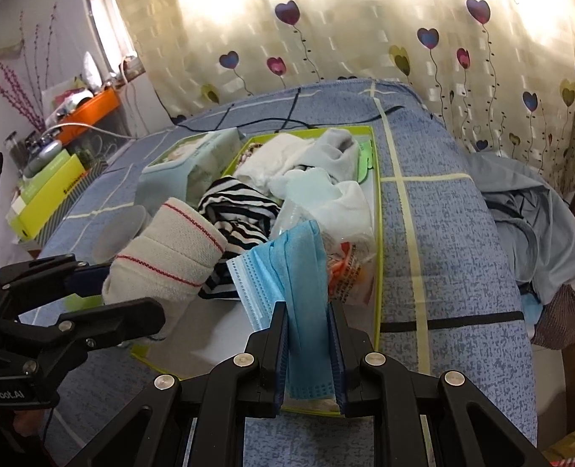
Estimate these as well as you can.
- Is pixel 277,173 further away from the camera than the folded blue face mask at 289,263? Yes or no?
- yes
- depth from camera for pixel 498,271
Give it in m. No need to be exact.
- 0.14 metres or so.
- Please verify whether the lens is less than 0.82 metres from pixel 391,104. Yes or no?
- yes
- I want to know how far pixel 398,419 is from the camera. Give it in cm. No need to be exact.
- I'd say 5 centimetres.
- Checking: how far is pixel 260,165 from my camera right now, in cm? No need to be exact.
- 21 centimetres.
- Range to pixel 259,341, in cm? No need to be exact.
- Depth: 9 centimetres.
